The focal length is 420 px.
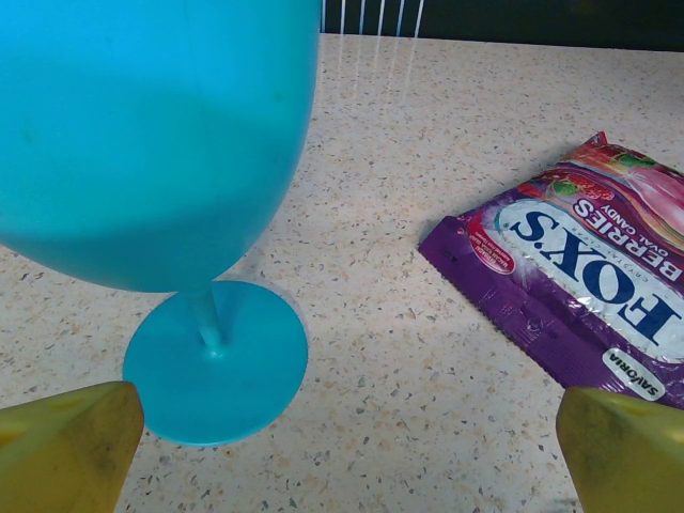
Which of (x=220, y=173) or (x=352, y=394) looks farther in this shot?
(x=352, y=394)

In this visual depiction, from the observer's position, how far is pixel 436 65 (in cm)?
37.0

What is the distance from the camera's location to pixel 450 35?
1.371ft

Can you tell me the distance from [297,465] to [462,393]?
2.81 inches

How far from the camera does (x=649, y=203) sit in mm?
209

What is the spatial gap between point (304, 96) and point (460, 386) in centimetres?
13.8

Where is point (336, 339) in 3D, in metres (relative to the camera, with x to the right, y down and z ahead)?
(-0.003, 0.037, 0.184)

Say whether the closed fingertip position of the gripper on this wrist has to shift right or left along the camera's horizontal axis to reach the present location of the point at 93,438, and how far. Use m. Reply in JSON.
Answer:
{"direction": "left", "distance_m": 0.049}

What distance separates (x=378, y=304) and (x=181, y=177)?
143mm

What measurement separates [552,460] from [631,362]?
2.03 inches

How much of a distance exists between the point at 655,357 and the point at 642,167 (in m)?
0.116

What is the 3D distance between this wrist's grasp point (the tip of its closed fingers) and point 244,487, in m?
0.077

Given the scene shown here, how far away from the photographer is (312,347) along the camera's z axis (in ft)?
0.593

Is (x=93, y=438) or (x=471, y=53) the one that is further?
(x=471, y=53)

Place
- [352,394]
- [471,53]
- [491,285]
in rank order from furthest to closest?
[471,53] → [491,285] → [352,394]

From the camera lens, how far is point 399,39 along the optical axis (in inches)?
15.92

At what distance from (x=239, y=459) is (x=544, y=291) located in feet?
0.473

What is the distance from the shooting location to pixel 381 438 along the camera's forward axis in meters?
0.157

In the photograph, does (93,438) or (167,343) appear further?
(167,343)

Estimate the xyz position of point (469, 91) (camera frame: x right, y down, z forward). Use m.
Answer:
(0.106, -0.137, 0.344)

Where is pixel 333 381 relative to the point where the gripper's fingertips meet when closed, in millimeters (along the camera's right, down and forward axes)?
(-5, 17, 78)

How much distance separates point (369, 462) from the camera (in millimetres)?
151

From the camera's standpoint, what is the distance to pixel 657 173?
223mm

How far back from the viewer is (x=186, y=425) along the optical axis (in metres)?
0.154

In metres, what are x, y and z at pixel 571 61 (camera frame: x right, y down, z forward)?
(0.220, -0.187, 0.395)

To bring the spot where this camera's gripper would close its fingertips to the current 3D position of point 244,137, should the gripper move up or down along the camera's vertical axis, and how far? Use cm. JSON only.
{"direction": "up", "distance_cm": 5.4}

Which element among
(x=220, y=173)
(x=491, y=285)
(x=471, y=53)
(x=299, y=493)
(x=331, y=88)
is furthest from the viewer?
(x=471, y=53)
